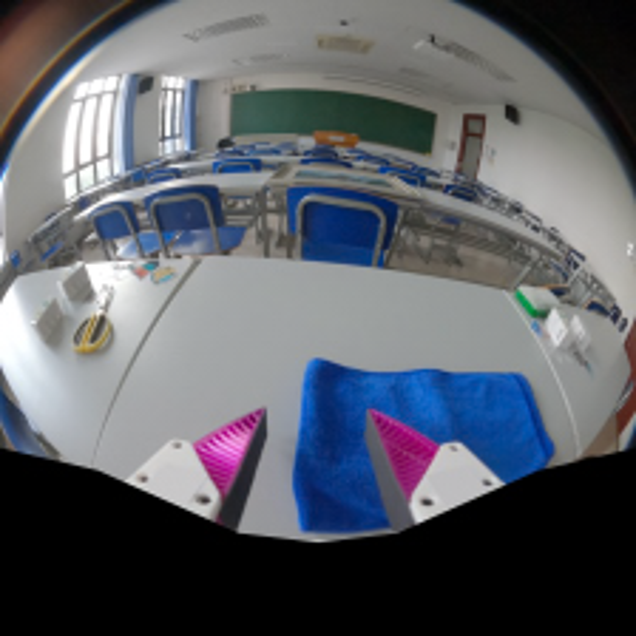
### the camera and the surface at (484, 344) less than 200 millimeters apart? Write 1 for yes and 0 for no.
0

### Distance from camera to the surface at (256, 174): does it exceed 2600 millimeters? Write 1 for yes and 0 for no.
0

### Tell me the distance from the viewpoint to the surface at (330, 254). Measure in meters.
About 0.96 meters

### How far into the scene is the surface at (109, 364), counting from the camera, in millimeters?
About 215 millimeters

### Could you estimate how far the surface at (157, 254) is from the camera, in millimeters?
About 1139 millimeters

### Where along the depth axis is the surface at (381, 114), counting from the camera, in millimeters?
About 4754 millimeters

